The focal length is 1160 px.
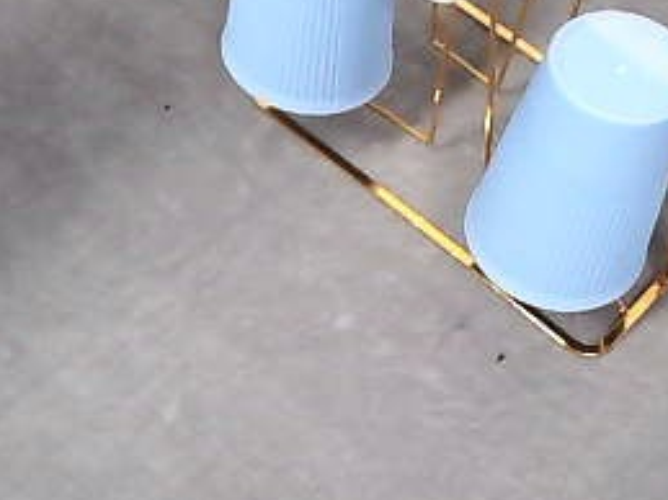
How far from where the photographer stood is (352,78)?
0.52 metres

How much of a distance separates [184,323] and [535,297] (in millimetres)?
160

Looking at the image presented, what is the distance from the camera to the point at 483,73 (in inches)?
24.19

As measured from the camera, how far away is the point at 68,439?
501 mm

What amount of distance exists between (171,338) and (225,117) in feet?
0.42

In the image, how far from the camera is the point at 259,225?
563mm

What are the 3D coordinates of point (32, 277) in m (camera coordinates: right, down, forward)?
(-0.139, 0.013, 0.544)

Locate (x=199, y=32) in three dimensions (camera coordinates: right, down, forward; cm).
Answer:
(-7.0, -11.4, 62.6)

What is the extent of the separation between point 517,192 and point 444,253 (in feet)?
0.33

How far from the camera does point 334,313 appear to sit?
1.767 ft

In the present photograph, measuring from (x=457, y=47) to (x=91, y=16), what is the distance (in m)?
0.19

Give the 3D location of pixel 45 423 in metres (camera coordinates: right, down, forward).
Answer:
(-0.125, 0.076, 0.505)

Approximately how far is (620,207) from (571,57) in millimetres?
61

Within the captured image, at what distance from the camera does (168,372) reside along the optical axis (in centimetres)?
52.0

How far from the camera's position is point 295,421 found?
50.8 cm

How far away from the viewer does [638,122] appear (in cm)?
41.3

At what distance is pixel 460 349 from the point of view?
0.53 metres

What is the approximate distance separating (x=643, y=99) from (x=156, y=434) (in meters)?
0.25
